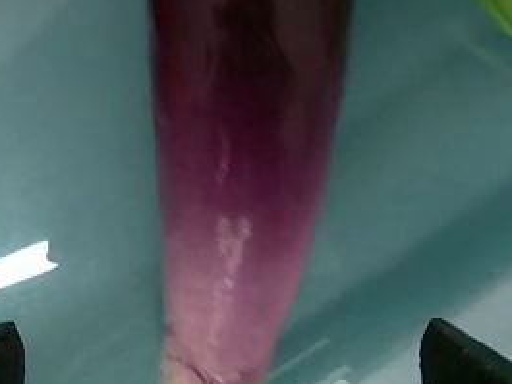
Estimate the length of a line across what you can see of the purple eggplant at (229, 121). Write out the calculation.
Physical size ≈ 3.9 cm
Edges: (155, 121), (335, 121)
Apparent size = 335 - 155 = 180 px
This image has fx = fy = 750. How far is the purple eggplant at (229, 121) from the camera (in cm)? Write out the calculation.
Distance = focal length · physical size / apparent size = 750 · 3.9 / 180 = 16.2 cm
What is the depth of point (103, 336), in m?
0.211
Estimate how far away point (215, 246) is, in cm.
16.9
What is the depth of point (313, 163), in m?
0.167
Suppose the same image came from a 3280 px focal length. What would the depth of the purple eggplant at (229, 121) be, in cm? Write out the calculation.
Distance = focal length · physical size / apparent size = 3280 · 3.9 / 180 = 71.1 cm
